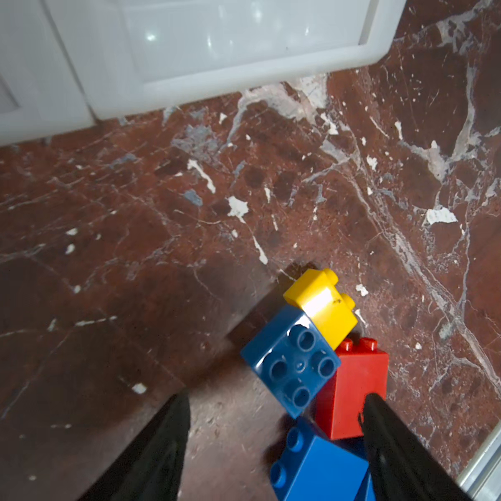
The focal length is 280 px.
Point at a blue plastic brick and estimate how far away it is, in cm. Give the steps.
Position in the image: (289, 355)
Edges: (262, 329), (321, 388)
Size in the image = sqrt((321 - 262)**2 + (388 - 329)**2) = 83 px
True size ~ 3.6 cm
Distance from the camera = focal length * true size / size in the image = 280 * 3.6 / 83 = 12.1 cm
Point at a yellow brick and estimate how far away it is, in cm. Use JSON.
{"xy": [312, 294], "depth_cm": 12.8}
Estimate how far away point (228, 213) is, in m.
0.129
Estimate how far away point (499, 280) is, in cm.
20.3
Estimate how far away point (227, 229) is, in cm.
12.9
